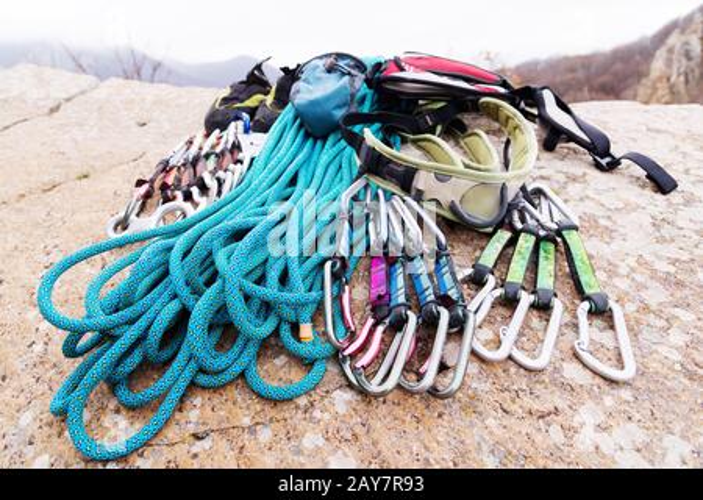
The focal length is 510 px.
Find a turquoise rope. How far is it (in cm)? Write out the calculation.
Pixel: (210, 289)
Endpoints: (57, 414), (369, 108)
Apparent size = √((369 − 57)² + (414 − 108)²) = 437 px
Physical size ≈ 46.0 cm
Depth = focal length × physical size ÷ apparent size = 510 × 46.0 ÷ 437 = 53.7 cm
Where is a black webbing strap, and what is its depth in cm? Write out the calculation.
Pixel: (588, 136)
Endpoints: (516, 92), (674, 189)
Apparent size = √((674 − 516)² + (189 − 92)²) = 185 px
Physical size ≈ 31.7 cm
Depth = focal length × physical size ÷ apparent size = 510 × 31.7 ÷ 185 = 87.4 cm
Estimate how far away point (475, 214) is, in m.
0.656
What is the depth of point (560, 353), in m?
0.535
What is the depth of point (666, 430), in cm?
46.8
